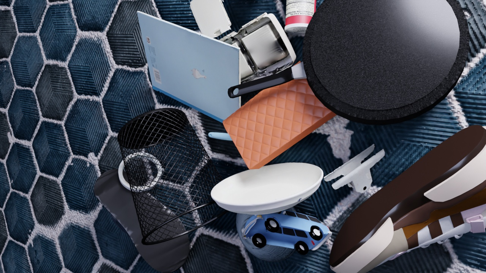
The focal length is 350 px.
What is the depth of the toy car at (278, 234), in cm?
57.6
